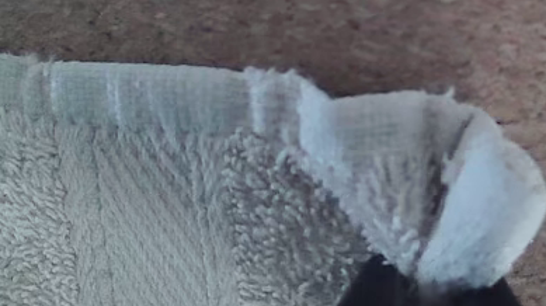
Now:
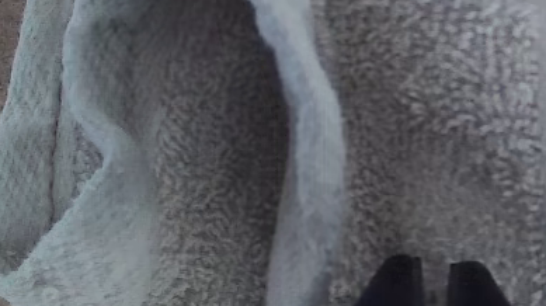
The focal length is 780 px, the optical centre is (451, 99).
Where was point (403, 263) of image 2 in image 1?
on the gripper
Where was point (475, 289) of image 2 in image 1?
on the gripper
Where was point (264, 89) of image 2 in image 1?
out of view
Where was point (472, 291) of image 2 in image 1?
on the gripper
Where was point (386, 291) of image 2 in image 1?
on the gripper
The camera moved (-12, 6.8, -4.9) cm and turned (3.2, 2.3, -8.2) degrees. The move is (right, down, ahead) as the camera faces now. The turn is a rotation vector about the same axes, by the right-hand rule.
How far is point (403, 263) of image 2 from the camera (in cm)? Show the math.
Match in image 1: it moves with the camera, so can't triangulate
Estimated depth ≈ 9.1 cm
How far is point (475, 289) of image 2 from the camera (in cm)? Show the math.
Match in image 1: it moves with the camera, so can't triangulate
Estimated depth ≈ 8.1 cm
